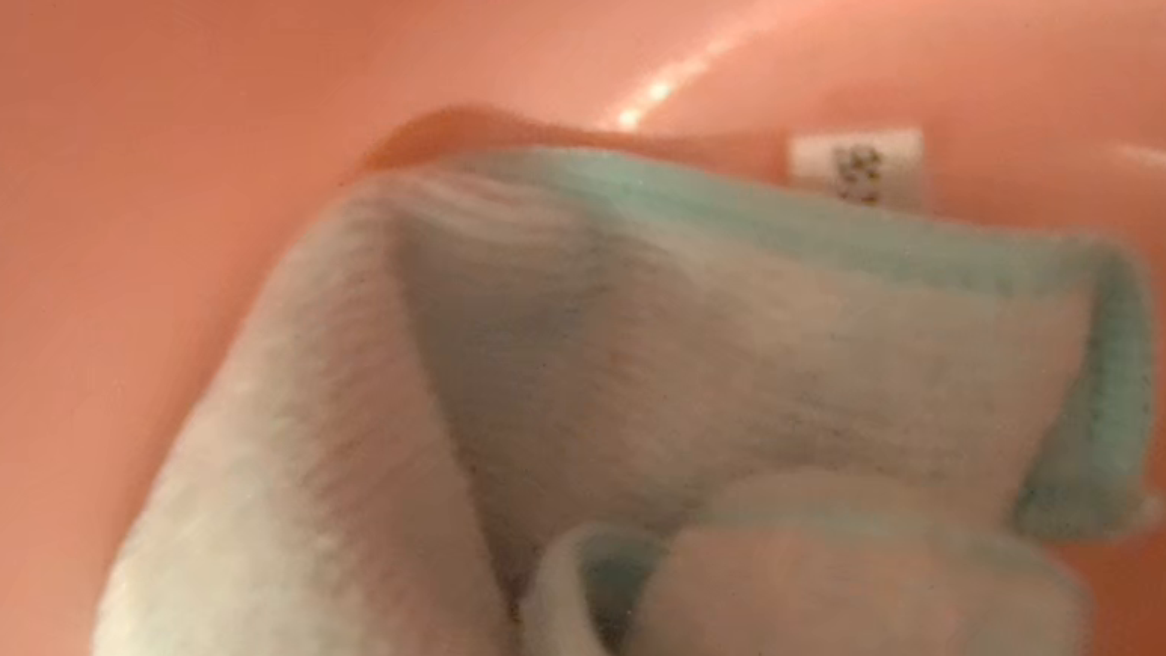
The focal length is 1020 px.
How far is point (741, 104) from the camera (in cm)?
10.6
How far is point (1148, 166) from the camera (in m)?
0.098
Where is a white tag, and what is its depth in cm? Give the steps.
Pixel: (859, 166)
Opposite edges: (789, 170), (923, 170)
Size in the image = 923 - 789 = 134 px
Actual size ~ 1.3 cm
Depth = focal length * actual size / size in the image = 1020 * 1.3 / 134 = 9.9 cm
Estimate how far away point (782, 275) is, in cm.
9.4
